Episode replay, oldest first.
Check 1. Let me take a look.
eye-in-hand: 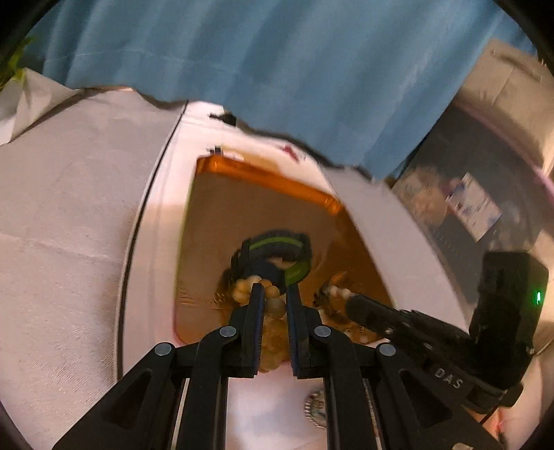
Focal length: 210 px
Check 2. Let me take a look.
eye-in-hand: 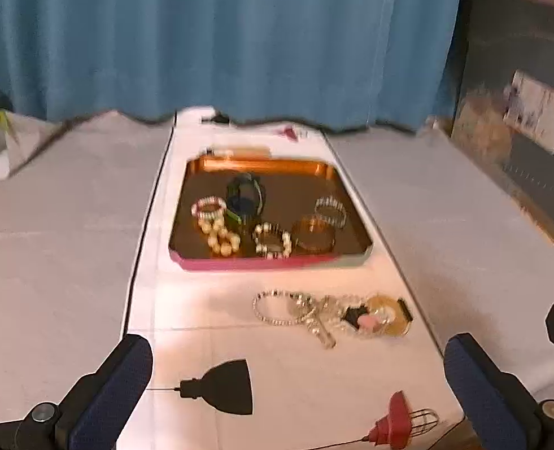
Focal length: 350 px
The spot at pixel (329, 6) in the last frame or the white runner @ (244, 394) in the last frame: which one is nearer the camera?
the white runner @ (244, 394) in the last frame

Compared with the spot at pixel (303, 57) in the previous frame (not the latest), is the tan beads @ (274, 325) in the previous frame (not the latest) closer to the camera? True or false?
true

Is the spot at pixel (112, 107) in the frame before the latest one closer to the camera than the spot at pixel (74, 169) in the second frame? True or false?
true

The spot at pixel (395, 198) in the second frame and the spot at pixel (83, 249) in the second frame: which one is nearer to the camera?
the spot at pixel (83, 249) in the second frame

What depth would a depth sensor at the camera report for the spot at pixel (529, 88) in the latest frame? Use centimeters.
49.9 centimetres

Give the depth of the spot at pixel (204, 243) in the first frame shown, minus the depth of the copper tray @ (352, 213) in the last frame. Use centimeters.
-29.7 centimetres

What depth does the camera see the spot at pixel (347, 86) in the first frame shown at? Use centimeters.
34.6 centimetres

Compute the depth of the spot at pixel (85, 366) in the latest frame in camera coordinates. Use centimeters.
27.7 centimetres

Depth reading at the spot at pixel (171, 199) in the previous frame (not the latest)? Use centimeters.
20.9 centimetres

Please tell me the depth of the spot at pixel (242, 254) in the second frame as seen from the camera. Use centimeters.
41.7 centimetres

